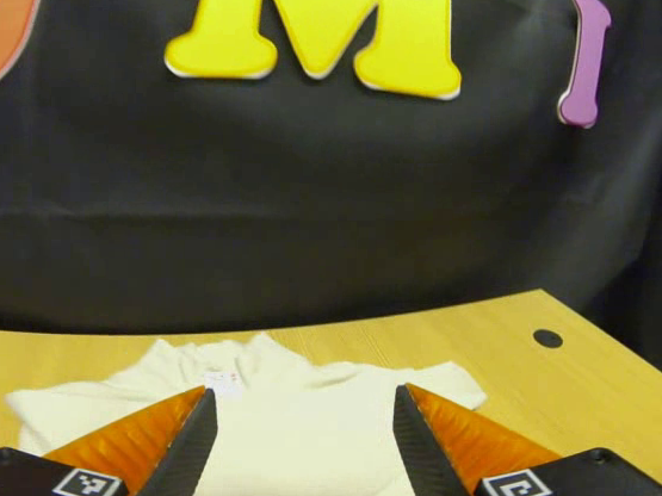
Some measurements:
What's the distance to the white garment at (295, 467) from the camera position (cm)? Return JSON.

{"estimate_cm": 25.5}

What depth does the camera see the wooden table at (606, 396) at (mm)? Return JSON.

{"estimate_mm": 370}

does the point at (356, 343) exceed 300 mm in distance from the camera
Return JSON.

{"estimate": true}

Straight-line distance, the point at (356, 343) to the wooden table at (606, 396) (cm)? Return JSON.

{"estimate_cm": 35.8}

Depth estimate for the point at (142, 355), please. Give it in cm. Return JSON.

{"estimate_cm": 38.6}

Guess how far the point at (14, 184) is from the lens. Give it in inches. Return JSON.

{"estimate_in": 12.2}

